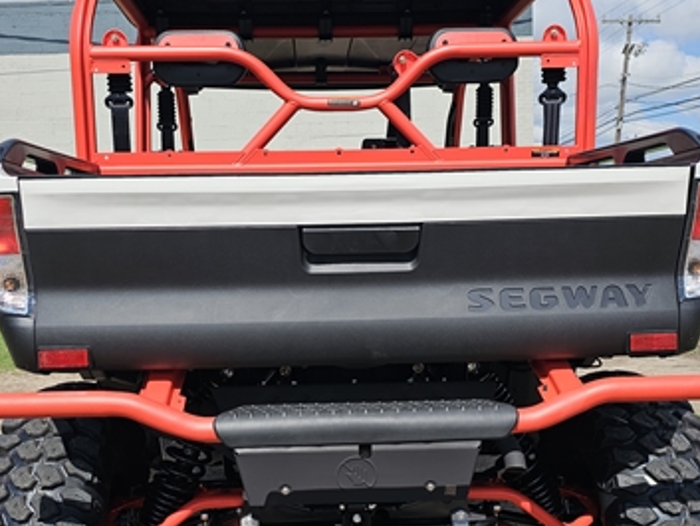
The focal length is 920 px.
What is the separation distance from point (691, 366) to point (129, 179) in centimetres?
694

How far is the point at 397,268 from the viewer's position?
7.32ft

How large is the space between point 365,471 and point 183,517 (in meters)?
0.54

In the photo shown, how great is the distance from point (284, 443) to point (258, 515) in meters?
0.38

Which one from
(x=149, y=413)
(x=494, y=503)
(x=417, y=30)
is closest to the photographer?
(x=149, y=413)

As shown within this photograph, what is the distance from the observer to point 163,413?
2092 mm

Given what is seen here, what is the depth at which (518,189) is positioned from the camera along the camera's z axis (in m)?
2.18

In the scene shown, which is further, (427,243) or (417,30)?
(417,30)

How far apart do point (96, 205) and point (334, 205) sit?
0.54 meters

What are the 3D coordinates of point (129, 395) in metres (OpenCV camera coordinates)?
(-0.51, 0.31, 2.12)

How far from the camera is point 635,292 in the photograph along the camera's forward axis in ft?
7.44

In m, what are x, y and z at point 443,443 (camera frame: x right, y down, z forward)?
(0.22, 0.42, 2.13)

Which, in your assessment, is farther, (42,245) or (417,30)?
(417,30)

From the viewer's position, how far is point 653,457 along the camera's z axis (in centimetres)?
246

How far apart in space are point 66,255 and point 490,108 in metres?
2.49

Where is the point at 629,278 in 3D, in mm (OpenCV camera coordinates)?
(682, 40, 2269)

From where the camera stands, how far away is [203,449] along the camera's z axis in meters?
2.74

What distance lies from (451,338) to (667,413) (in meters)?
0.76

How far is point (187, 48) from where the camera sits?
113 inches

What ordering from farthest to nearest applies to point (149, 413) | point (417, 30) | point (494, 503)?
point (417, 30) → point (494, 503) → point (149, 413)

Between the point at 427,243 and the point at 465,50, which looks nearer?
the point at 427,243

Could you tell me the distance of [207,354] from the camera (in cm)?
221

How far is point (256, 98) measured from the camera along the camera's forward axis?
14434 millimetres
